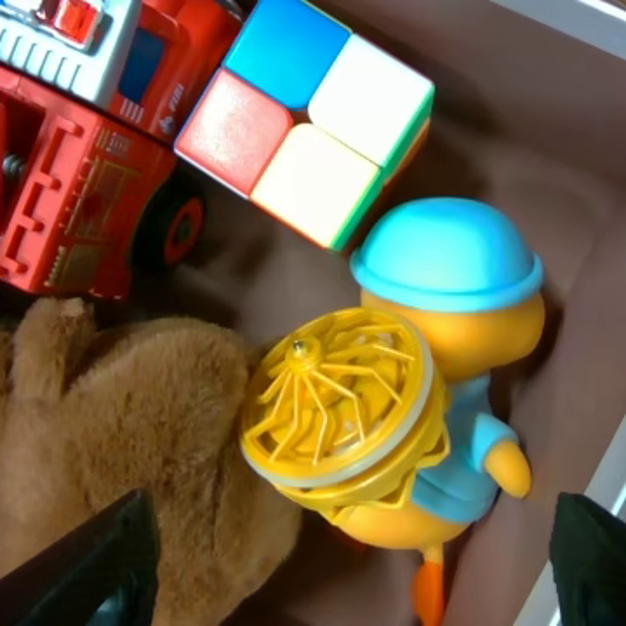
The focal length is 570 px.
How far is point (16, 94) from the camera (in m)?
0.13
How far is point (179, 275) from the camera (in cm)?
20.2
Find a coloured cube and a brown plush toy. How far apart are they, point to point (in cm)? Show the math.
Coloured cube: pixel (317, 190), depth ≈ 14.6 cm
Brown plush toy: pixel (61, 414), depth ≈ 13.4 cm
Gap in the image plane ≈ 8.2 cm
Depth gap = 14.6 - 13.4 = 1.2 cm
Straight-line distance = √(gap in the image plane² + depth gap²) = √(8.2² + 1.2²) = 8.3 cm
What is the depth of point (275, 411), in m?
0.14
